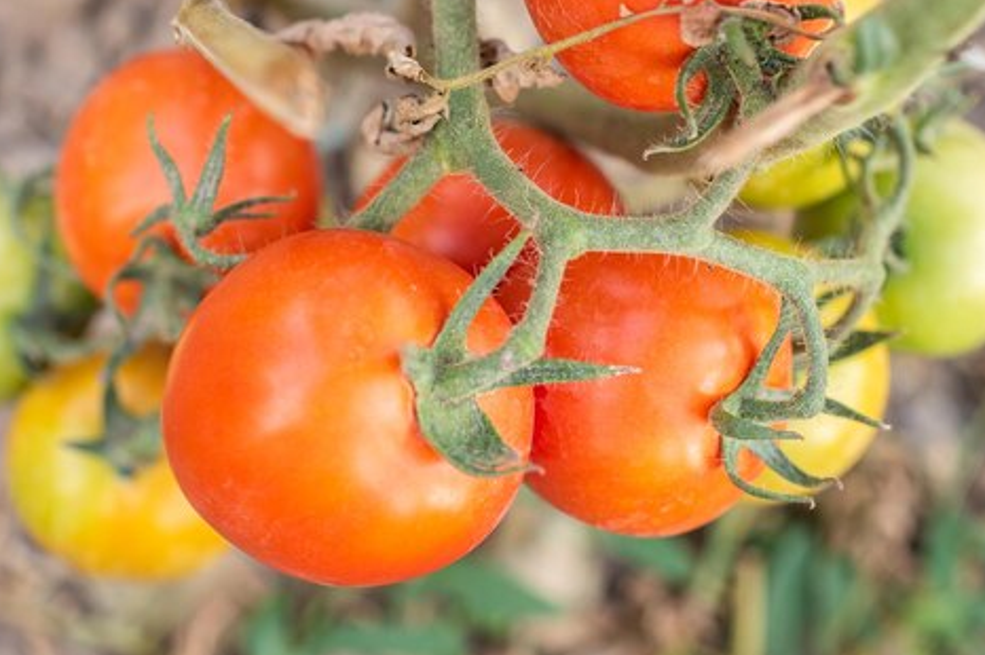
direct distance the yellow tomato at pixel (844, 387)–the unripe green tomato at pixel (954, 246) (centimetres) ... 5.3
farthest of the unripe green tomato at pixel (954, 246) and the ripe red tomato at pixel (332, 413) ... unripe green tomato
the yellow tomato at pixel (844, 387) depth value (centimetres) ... 36.4
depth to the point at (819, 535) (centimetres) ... 57.8
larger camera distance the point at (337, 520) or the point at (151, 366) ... point at (151, 366)
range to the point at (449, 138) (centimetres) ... 31.9
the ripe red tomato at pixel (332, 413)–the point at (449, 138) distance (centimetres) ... 5.0
